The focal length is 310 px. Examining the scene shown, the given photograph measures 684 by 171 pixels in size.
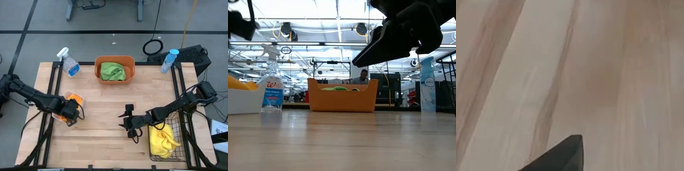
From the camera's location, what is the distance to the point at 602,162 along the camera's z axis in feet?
0.676

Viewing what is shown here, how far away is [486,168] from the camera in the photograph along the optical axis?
19.2 cm

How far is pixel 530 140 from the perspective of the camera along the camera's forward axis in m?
0.207

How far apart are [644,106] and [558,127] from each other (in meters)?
0.072

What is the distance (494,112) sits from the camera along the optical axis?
0.214 meters

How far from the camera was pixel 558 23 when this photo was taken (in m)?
0.273

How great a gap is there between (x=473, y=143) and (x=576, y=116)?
70 mm

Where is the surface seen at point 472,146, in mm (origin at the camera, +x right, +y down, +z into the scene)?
(-60, 38, 199)

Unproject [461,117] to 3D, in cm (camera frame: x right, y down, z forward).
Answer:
(-6.9, 2.1, 20.8)

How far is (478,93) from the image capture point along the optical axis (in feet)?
0.723

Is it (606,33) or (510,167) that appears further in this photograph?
(606,33)

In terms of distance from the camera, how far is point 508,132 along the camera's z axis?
8.19 inches

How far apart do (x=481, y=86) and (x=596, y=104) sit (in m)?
0.082

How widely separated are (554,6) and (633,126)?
13.3 cm

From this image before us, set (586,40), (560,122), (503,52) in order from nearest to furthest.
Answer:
(560,122)
(503,52)
(586,40)

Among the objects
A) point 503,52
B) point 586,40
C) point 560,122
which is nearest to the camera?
point 560,122

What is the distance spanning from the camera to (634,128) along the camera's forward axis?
0.740 ft

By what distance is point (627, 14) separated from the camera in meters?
0.298

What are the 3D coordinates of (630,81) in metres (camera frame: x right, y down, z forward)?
(0.050, -0.004, 0.251)

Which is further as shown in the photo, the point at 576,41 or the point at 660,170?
the point at 576,41

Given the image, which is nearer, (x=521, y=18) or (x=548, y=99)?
(x=548, y=99)

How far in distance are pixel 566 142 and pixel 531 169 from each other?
0.022m
